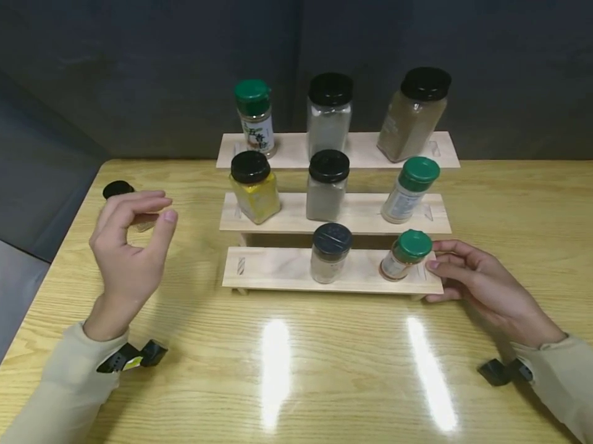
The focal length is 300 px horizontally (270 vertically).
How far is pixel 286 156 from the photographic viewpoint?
0.379 metres

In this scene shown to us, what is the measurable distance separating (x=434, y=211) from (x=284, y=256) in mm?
207

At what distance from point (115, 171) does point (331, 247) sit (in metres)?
0.534

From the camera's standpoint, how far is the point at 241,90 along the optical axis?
0.299m

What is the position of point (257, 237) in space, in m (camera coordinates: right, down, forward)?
(-0.067, 0.030, 0.518)

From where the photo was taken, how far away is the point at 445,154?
0.373 m

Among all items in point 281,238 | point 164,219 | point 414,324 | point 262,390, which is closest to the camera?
point 164,219

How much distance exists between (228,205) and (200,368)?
249mm

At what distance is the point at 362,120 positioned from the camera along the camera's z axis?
18.49 inches

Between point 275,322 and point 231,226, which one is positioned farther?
point 275,322

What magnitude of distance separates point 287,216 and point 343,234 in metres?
0.101

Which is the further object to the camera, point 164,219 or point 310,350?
point 310,350

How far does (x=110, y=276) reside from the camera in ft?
0.946

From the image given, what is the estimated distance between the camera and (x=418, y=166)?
316 mm

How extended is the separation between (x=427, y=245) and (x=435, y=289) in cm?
10.7

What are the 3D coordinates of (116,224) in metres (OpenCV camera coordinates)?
(-0.175, 0.003, 0.285)

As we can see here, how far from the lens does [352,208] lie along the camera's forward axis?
0.402 metres

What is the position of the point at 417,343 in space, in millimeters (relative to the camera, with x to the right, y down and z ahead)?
(161, 180, 415)

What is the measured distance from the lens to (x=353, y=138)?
38.9 cm

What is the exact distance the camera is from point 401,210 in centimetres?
36.4

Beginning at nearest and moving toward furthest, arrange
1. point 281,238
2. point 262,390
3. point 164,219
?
point 164,219 → point 262,390 → point 281,238

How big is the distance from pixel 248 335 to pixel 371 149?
325mm

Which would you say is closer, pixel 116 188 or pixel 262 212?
pixel 262 212
